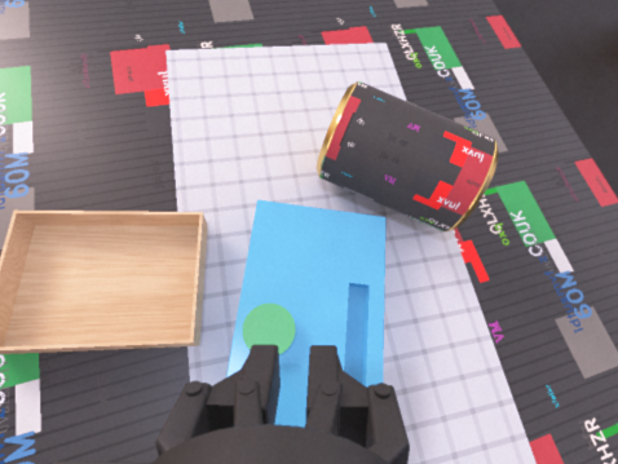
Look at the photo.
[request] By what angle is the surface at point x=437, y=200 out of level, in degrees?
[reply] 65 degrees.
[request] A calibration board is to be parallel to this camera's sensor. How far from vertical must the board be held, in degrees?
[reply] 67 degrees.
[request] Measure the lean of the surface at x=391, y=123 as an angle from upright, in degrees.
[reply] 79 degrees.
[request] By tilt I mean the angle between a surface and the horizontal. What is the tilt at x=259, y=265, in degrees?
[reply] 0 degrees.
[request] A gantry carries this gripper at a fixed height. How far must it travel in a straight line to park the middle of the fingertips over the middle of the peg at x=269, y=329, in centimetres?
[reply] 2.5 cm.
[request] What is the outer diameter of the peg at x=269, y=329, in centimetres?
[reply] 3.1 cm.
